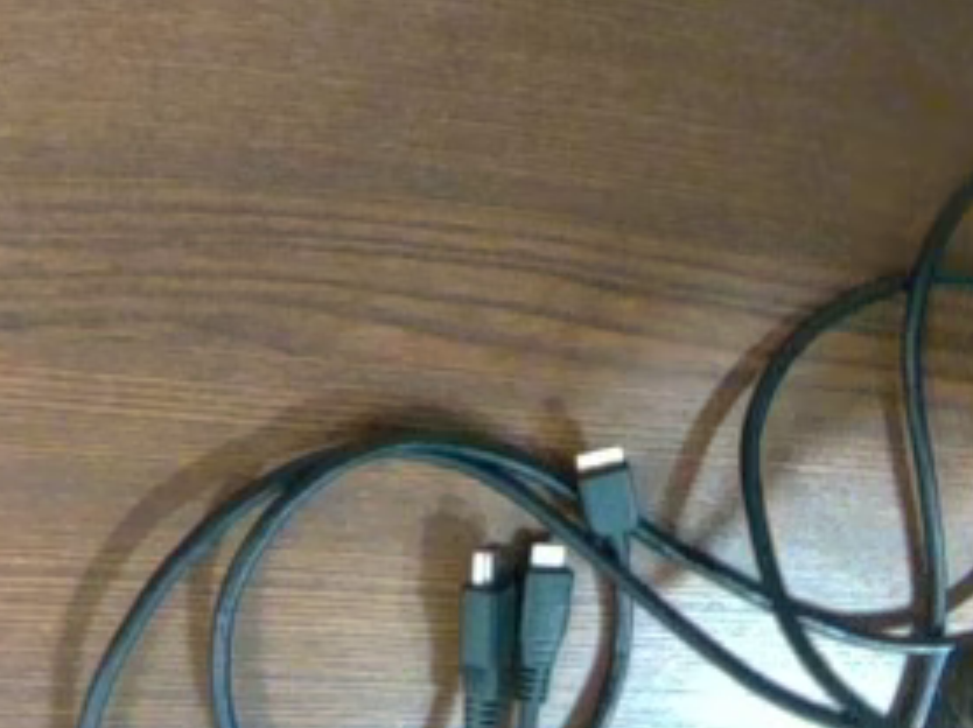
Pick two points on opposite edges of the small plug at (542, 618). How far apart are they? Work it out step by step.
True span ≈ 4.2 cm
Edge pixels: (527, 696), (557, 545)
Apparent span = √((557 - 527)² + (696 - 545)²) = 154 px
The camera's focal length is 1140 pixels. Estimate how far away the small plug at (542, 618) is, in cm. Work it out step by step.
Depth = focal length · true span / apparent span = 1140 · 4.2 / 154 = 31.1 cm
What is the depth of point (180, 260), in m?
0.294
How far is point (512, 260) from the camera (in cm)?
31.6
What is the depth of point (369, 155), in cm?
30.4
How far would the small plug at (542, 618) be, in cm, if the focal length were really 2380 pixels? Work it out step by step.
Depth = focal length · true span / apparent span = 2380 · 4.2 / 154 = 64.9 cm
